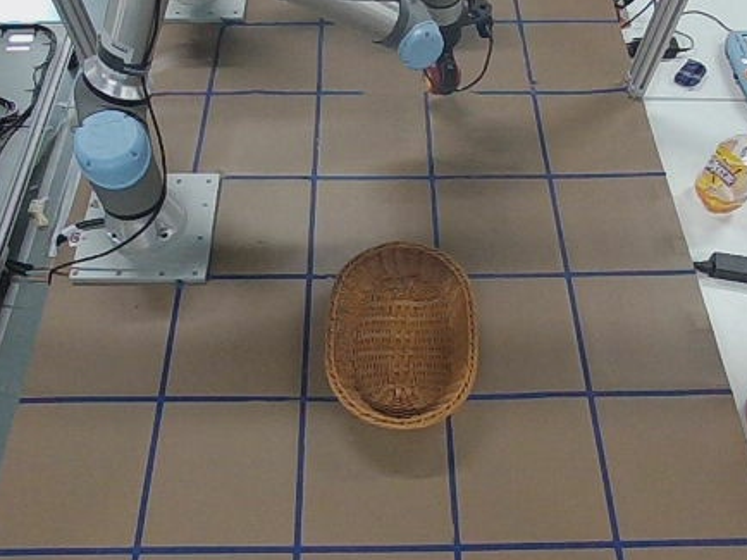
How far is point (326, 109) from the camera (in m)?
1.392
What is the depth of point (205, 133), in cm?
135.7
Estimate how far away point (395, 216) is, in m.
1.251
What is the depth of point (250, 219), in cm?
124.5
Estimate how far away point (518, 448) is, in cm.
101.5
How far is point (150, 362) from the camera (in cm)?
109.5
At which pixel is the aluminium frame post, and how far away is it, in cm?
(666, 30), 126.2 cm
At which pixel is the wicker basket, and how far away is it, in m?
(403, 338), 1.092 m
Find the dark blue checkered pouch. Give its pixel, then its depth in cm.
(691, 73), 152.0 cm
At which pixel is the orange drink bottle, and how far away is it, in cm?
(737, 166), 125.2 cm
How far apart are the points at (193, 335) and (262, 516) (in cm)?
34.5
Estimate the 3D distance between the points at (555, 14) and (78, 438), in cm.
141.6
